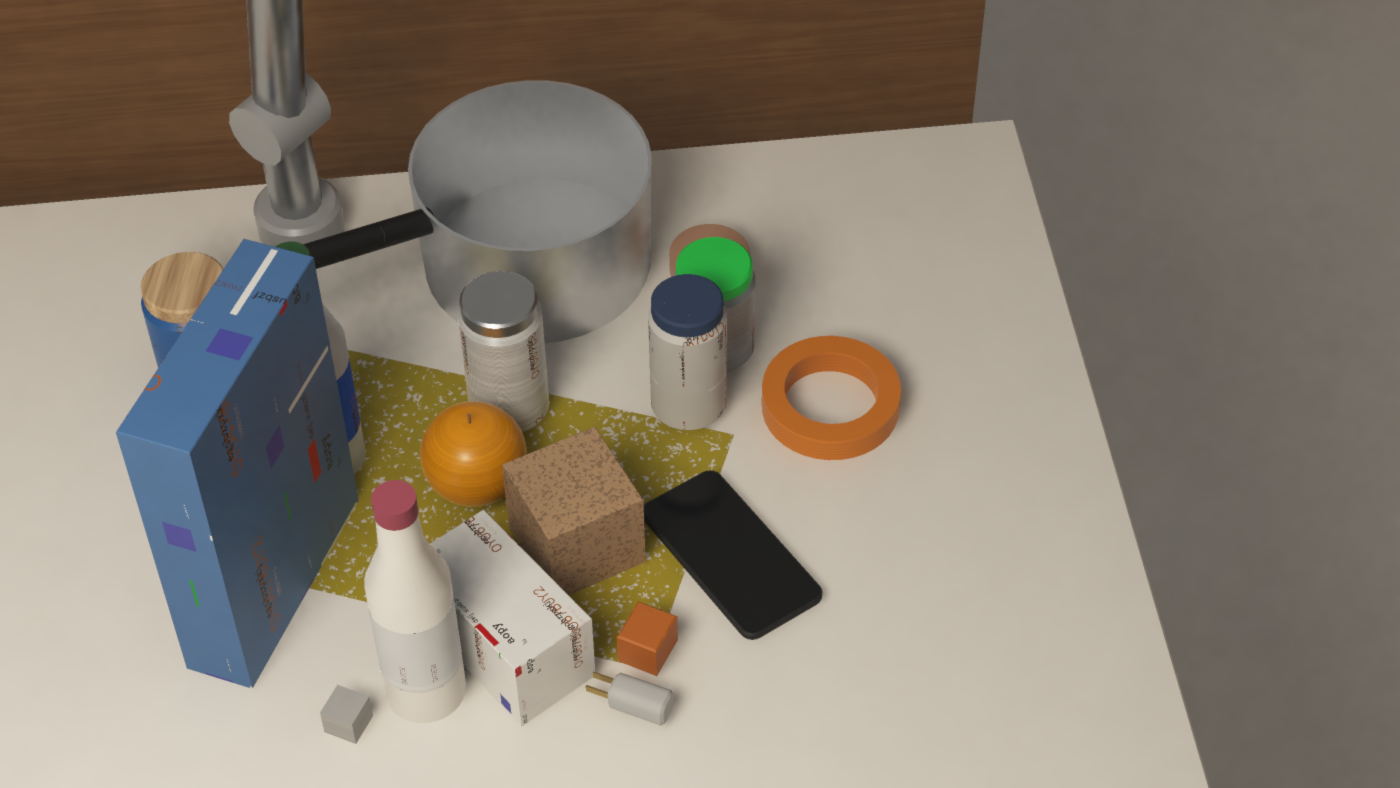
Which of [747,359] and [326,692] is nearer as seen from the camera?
[326,692]

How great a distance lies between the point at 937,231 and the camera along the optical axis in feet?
6.836

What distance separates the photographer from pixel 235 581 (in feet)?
5.572

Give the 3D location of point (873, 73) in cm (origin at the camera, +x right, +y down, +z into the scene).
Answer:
(17.0, -31.4, 235.7)

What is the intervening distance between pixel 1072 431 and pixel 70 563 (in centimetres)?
79.7

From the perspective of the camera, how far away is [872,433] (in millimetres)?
1910

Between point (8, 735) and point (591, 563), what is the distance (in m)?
0.445

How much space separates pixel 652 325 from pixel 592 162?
27.5 cm

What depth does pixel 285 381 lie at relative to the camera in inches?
66.62

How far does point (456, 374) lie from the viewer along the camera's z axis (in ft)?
6.498

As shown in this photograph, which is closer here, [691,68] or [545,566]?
[545,566]

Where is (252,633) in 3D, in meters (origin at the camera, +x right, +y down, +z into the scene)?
(-0.326, 0.175, 1.754)

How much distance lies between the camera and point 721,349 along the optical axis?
1.881m

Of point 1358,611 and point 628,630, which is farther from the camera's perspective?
point 1358,611

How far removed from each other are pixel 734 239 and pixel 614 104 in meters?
0.154

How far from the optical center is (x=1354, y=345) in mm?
3207

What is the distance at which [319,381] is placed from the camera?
1.753m
